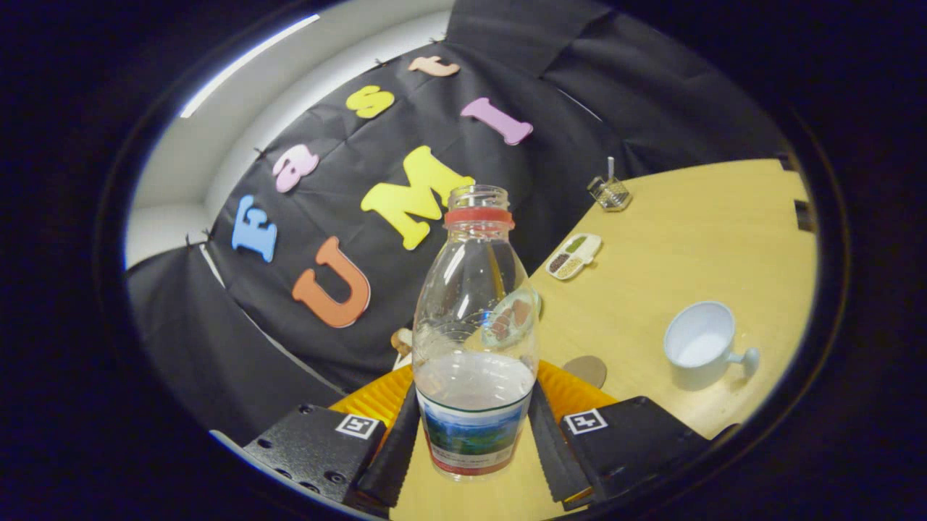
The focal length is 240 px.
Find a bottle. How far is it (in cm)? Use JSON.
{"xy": [474, 346], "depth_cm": 8.8}
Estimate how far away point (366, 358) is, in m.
0.784
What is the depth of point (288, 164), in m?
0.716
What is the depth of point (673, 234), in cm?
37.0
